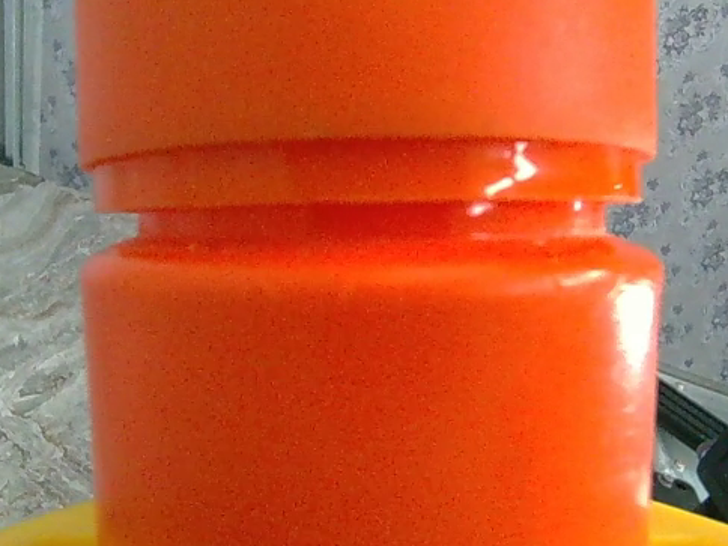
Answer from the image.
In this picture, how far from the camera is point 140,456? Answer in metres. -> It's 0.050 metres away.
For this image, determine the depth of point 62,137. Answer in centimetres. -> Somewhere near 70.2 centimetres.
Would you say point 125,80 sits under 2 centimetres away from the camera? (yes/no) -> no
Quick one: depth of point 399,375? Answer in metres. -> That's 0.045 metres.
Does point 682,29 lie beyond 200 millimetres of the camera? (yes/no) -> yes
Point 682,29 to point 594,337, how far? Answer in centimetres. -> My estimate is 64.5 centimetres.
